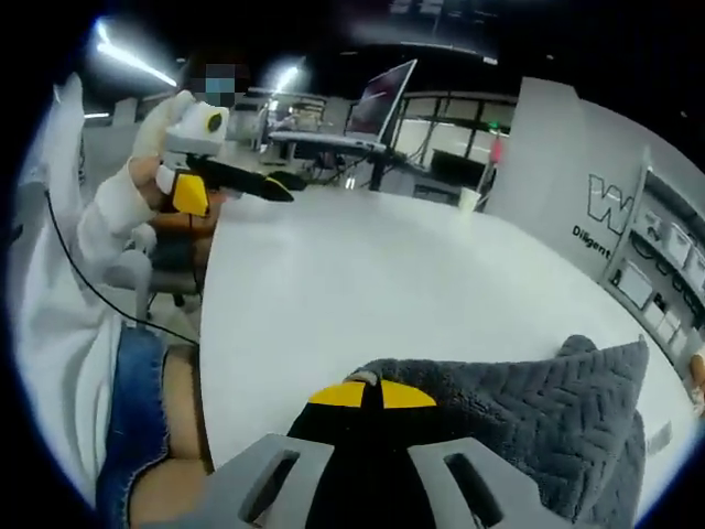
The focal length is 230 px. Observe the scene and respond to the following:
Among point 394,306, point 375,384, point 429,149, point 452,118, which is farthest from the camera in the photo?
point 429,149

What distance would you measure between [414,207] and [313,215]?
0.330m

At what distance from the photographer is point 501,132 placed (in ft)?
8.015

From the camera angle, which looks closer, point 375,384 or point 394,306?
point 375,384

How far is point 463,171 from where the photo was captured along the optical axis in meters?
2.877

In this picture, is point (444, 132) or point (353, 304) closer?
point (353, 304)

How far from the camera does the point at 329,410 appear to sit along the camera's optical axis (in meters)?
0.078

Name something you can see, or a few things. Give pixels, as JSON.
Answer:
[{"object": "pinched towel", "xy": [529, 412]}]

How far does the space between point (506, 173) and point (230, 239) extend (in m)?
3.071

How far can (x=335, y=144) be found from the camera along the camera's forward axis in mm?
473

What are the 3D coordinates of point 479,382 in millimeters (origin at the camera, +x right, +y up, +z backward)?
(80, -75, -134)

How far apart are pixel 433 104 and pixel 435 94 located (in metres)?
0.269

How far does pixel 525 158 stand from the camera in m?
2.030

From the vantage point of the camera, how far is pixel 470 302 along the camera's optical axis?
246mm

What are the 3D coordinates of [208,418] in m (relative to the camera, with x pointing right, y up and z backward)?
(-0.081, -0.075, -0.084)

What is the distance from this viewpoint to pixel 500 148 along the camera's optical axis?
2372 mm

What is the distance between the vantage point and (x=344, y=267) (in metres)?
0.248

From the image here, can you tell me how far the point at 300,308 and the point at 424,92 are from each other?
5119 millimetres
